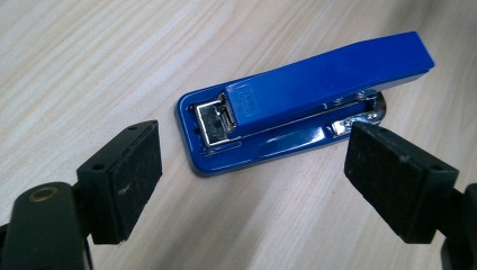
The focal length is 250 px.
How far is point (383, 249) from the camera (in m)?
0.148
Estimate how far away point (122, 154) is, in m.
0.072
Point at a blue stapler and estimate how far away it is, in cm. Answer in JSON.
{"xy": [279, 113], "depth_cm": 11.7}
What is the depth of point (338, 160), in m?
0.160
